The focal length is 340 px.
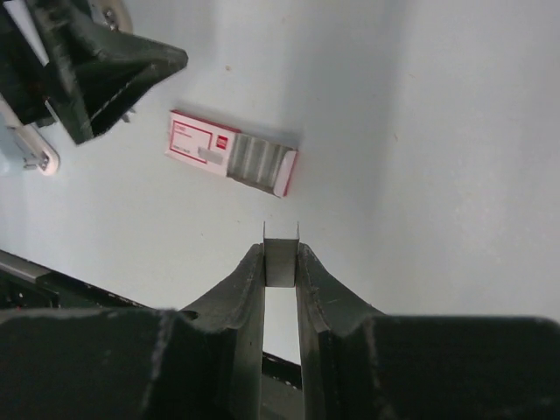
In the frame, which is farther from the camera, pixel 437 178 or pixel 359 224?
pixel 359 224

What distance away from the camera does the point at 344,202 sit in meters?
0.260

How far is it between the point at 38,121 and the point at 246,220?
0.164 metres

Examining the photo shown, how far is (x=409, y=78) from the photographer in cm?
22.5

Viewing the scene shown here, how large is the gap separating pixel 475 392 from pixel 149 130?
13.24 inches

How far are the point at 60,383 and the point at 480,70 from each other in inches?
9.82

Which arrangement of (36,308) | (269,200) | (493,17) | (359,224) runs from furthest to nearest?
(36,308) > (269,200) > (359,224) > (493,17)

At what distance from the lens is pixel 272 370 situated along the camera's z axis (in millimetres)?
322

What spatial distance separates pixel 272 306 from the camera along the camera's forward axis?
1.012 ft

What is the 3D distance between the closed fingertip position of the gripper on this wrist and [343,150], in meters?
0.128

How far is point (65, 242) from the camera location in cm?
40.7

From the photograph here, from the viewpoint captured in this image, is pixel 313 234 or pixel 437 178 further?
pixel 313 234

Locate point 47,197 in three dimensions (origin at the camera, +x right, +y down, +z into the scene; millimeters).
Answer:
(-280, -18, 401)

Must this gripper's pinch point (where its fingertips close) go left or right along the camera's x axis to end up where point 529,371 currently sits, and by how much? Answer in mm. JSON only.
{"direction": "right", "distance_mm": 24}

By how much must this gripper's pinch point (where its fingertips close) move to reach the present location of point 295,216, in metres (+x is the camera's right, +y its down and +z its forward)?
(0.010, -0.013, 0.130)

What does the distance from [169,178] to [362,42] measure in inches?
8.00

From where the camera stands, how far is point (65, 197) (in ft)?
1.275

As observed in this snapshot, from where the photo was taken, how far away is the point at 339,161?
0.255m

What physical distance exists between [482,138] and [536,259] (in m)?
0.086

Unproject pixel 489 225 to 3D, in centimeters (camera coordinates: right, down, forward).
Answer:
(13.6, 0.9, 22.5)

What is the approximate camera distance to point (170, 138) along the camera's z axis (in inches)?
11.85

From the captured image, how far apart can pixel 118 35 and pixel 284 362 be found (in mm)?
285

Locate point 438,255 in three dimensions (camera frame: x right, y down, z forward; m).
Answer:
(0.110, 0.031, 0.242)

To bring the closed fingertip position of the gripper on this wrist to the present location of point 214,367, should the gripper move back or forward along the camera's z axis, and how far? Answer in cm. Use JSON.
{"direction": "back", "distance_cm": 9.8}

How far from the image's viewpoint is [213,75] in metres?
0.281

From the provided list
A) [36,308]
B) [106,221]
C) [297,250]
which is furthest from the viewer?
[36,308]
